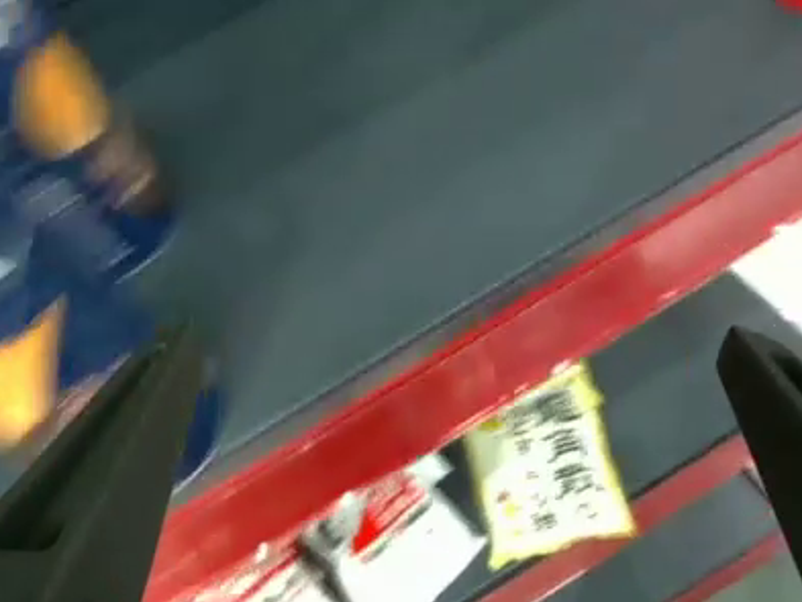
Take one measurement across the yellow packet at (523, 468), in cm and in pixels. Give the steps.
Real size: about 12.7 cm
Edge pixels: (475, 481), (606, 448)
Apparent size = sqrt((606 - 475)^2 + (481 - 448)^2) = 135 px
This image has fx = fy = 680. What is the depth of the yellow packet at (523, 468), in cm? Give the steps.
Depth = focal length * real size / apparent size = 680 * 12.7 / 135 = 64.0 cm
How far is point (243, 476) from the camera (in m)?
0.268
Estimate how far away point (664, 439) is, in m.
0.652
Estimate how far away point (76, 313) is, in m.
0.197
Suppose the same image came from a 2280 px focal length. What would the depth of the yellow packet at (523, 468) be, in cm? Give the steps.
Depth = focal length * real size / apparent size = 2280 * 12.7 / 135 = 214.5 cm
